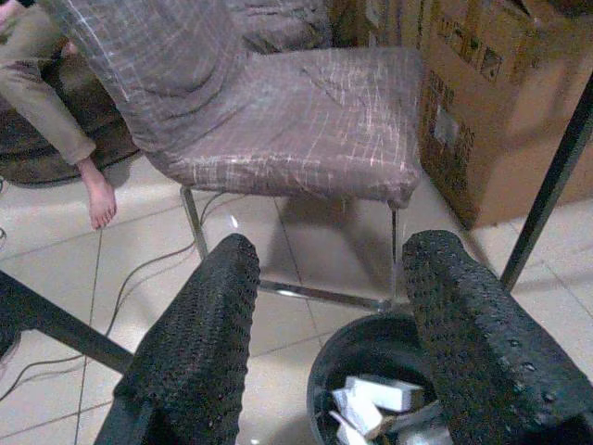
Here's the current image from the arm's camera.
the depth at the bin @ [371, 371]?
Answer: 67 centimetres
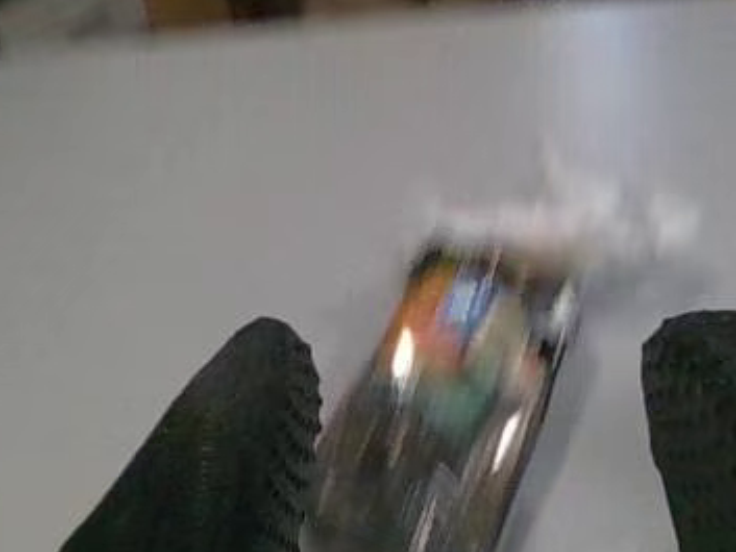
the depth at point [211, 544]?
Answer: 6 centimetres
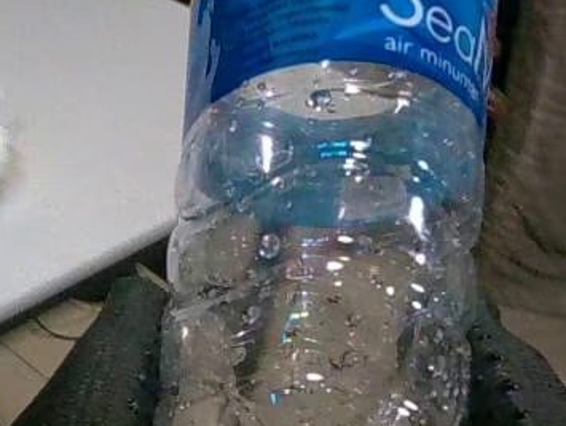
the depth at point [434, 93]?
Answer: 9 centimetres
